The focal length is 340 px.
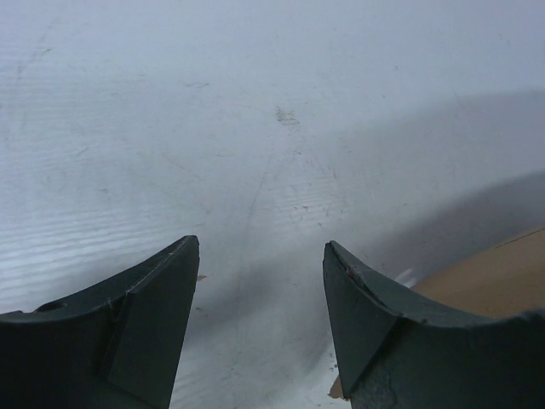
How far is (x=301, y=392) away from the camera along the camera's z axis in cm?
21.0

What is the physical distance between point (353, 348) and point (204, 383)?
0.418ft

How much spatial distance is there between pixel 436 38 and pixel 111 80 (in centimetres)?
32.7

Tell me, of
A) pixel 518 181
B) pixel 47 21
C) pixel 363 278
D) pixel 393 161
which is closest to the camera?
pixel 363 278

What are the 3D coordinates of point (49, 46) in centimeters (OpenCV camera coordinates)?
(-12.1, -8.9, 18.2)

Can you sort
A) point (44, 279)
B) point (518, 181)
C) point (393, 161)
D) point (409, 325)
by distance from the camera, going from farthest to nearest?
point (518, 181) → point (393, 161) → point (44, 279) → point (409, 325)

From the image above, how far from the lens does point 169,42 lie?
21.4 cm

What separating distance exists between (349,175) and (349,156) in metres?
0.016

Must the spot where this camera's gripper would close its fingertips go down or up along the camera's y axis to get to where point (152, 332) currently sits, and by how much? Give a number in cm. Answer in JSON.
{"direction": "down", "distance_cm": 1.8}

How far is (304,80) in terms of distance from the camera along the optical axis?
0.847ft

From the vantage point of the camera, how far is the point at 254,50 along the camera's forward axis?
24.2cm

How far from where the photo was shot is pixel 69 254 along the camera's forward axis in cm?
16.8

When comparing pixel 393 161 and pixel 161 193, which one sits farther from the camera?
pixel 393 161

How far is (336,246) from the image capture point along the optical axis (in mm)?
131

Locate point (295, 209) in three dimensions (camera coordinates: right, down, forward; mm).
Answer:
(17, 1, 233)

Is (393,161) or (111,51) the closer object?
(111,51)

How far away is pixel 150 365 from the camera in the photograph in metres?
0.094

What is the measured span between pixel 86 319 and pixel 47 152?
14.5 cm

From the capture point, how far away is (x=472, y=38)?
38.2cm

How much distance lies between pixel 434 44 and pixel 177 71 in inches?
10.97

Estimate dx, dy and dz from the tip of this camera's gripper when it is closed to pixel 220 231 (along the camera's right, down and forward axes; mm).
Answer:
(-26, -3, 57)

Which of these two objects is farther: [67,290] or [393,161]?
[393,161]

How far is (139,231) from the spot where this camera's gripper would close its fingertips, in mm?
77

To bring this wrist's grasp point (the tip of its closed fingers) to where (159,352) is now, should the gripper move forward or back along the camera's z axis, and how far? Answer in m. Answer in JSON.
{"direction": "back", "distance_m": 0.048}

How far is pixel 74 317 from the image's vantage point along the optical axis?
0.199 ft

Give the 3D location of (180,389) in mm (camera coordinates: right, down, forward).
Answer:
(-49, 98, 180)

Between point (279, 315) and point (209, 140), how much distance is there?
0.120 metres
